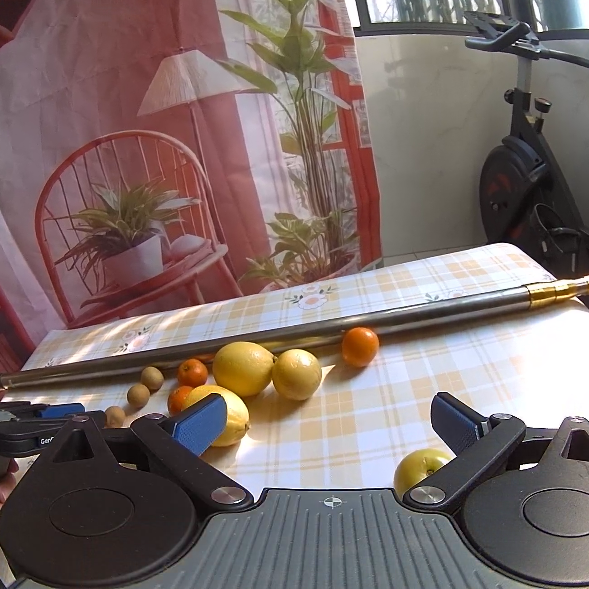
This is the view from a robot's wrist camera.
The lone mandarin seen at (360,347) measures 3.7 centimetres across.
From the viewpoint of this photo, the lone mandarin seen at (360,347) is 32.0 centimetres away.
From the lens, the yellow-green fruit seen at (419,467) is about 19.2 centimetres away.
